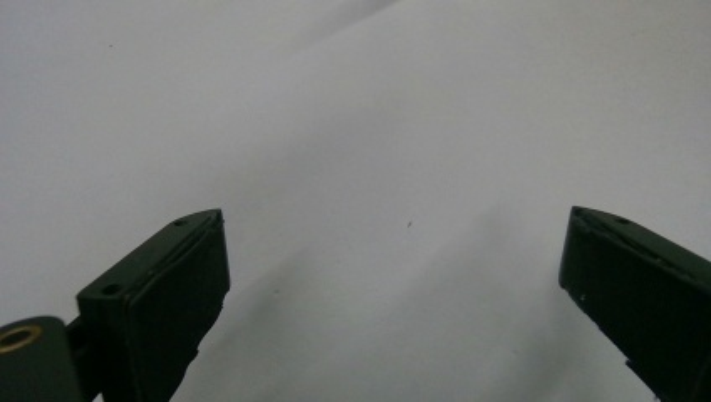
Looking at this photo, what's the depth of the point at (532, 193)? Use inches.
Estimated at 5.1 inches.
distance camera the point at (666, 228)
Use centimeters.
About 12.2 centimeters.
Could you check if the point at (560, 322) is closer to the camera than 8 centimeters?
no
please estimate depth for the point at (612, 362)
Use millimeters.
101 millimeters or so.
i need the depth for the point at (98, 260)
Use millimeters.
That's 124 millimeters.
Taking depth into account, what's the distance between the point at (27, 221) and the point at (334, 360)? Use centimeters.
Around 12.4 centimeters.
